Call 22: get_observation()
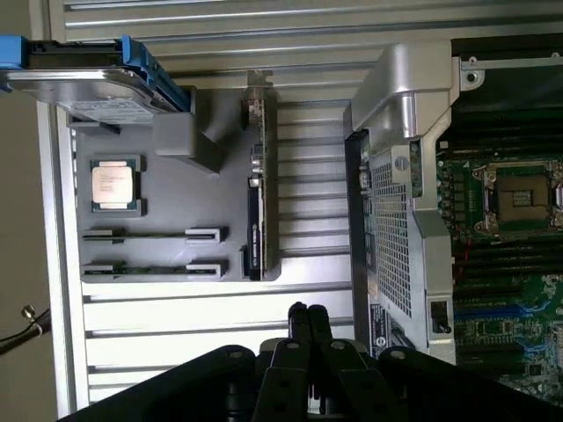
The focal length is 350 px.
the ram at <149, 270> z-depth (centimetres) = 36.5
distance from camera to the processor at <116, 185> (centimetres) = 35.5
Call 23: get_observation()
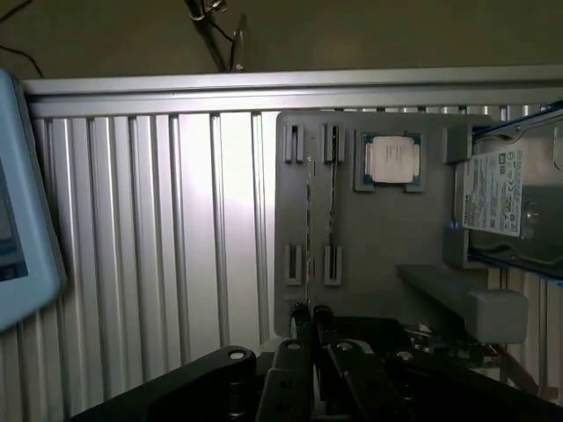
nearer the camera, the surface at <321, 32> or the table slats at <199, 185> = table slats at <199, 185>
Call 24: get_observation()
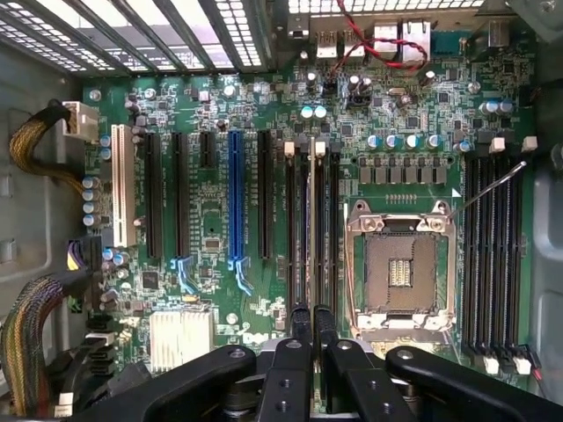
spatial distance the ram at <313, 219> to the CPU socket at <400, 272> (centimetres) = 7.3
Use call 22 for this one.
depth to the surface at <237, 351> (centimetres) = 10.3
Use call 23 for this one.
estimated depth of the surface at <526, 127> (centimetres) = 22.8
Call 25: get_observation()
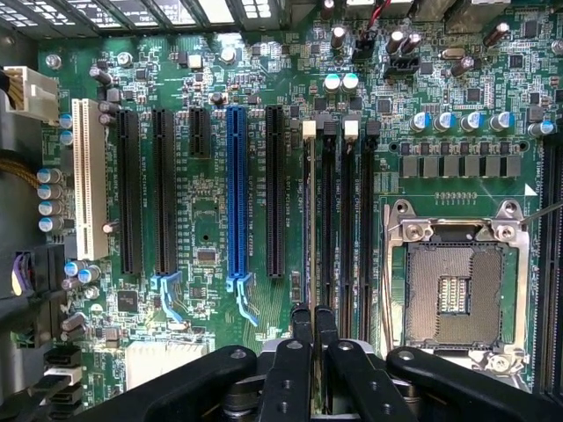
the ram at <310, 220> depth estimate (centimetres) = 18.7
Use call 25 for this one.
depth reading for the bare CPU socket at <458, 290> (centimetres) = 18.4
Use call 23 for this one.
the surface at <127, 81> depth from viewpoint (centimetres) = 32.4
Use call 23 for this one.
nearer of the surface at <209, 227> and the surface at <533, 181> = surface at <533, 181>
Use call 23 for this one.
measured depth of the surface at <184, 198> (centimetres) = 33.2
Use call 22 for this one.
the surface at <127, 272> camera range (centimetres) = 35.5
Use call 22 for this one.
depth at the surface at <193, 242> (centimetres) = 35.2
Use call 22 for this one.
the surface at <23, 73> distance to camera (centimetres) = 22.1
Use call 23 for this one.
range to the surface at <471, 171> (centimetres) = 29.0
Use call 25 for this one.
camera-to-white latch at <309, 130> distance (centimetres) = 16.8
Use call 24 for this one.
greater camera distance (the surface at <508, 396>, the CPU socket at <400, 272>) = CPU socket at <400, 272>
